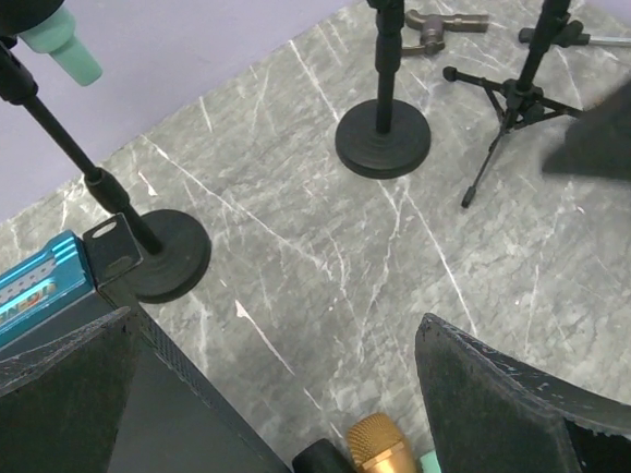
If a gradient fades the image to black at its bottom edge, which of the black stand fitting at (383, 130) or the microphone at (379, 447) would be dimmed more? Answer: The microphone
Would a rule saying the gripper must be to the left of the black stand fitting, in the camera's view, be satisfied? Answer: Yes
